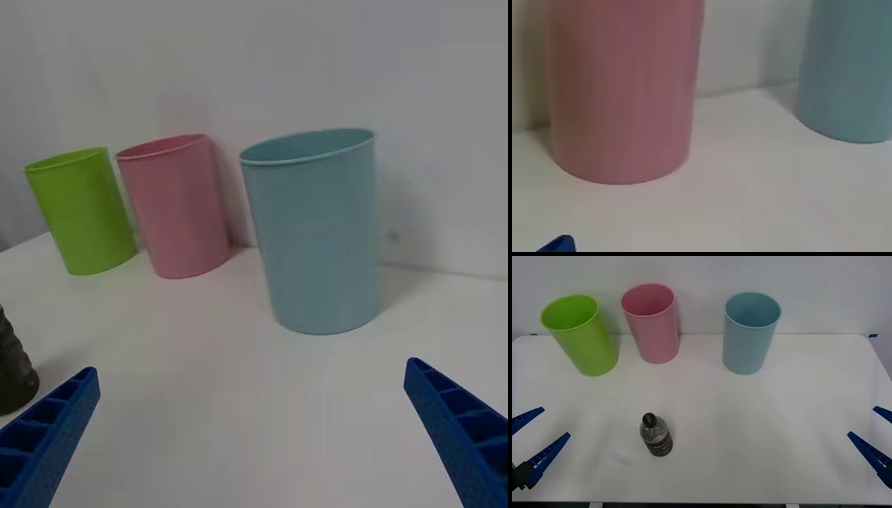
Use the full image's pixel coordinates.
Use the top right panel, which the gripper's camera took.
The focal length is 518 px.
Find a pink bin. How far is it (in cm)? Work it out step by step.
Pixel: (621, 54)
Opposite edges: (546, 52), (696, 68)
Apparent size = √((696 - 546)² + (68 - 52)²) = 151 px
Physical size ≈ 14.3 cm
Distance = focal length × physical size / apparent size = 518 × 14.3 / 151 = 49.1 cm
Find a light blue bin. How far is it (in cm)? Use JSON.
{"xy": [863, 41], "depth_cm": 61.7}
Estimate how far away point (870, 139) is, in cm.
67.4
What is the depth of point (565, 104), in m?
0.50
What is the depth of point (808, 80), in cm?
68.2
